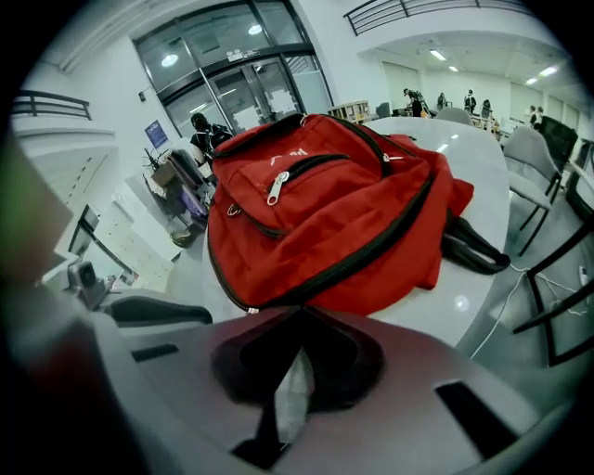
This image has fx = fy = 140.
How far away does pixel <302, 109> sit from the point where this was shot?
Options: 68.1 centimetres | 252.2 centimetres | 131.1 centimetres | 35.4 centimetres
252.2 centimetres

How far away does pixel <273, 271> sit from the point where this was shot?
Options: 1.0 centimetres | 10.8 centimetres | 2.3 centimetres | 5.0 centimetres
10.8 centimetres

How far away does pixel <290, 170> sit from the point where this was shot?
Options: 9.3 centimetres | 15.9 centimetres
15.9 centimetres

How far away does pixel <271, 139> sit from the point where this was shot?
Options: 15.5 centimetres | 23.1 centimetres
23.1 centimetres

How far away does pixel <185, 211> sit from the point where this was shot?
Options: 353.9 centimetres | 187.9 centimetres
187.9 centimetres

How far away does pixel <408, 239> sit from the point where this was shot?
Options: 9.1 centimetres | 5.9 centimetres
9.1 centimetres

